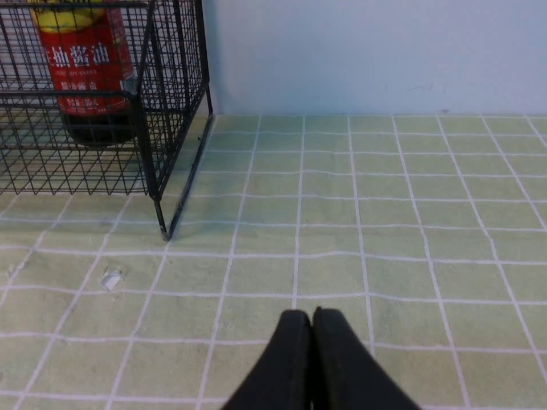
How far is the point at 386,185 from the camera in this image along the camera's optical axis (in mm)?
450

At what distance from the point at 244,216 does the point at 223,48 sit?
0.213 m

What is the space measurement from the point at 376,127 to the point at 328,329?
0.465 metres

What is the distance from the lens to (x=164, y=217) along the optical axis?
416 millimetres

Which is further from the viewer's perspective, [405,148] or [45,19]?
[405,148]

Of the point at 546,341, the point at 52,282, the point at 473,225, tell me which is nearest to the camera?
the point at 546,341

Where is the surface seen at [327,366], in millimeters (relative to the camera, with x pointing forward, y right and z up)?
(88, 9, -28)

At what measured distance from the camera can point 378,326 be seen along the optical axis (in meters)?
0.317

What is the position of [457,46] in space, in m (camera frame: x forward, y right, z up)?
(0.523, 0.187, 0.161)

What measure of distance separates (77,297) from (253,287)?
11.7 cm

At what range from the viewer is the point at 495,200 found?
0.425 m

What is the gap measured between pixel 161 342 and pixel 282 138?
27.5 centimetres

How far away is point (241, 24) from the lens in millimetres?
527

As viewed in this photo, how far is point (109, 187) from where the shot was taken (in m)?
0.460

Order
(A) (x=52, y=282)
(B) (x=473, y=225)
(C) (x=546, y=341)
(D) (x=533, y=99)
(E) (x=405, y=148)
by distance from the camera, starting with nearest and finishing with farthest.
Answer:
1. (C) (x=546, y=341)
2. (A) (x=52, y=282)
3. (B) (x=473, y=225)
4. (E) (x=405, y=148)
5. (D) (x=533, y=99)

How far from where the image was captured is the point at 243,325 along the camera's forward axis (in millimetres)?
323

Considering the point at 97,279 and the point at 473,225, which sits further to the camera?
the point at 473,225

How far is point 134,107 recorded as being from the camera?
1.084 feet

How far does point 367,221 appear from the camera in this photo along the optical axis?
40.7cm

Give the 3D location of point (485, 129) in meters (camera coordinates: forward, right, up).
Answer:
(0.532, 0.220, 0.079)

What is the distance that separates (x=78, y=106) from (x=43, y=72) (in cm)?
19.4

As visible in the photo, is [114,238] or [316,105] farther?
[316,105]

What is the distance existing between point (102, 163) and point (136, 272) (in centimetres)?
16.6
